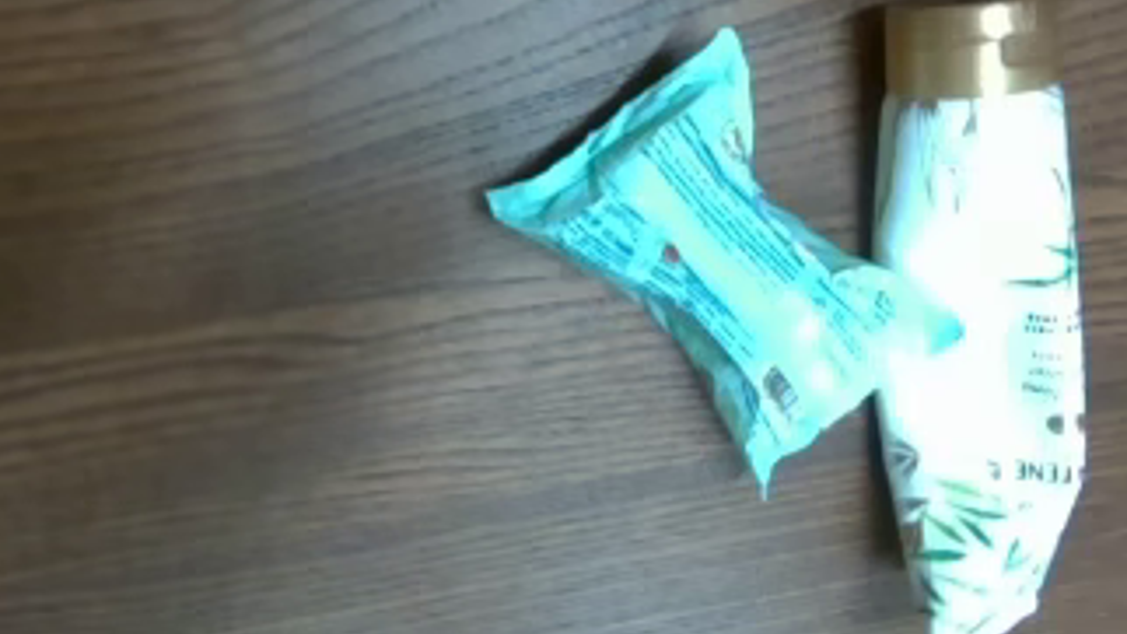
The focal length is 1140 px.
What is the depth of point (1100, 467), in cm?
39.2
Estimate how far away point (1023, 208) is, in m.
0.335
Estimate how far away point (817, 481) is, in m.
0.377
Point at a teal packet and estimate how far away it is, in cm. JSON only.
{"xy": [778, 309], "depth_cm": 32.8}
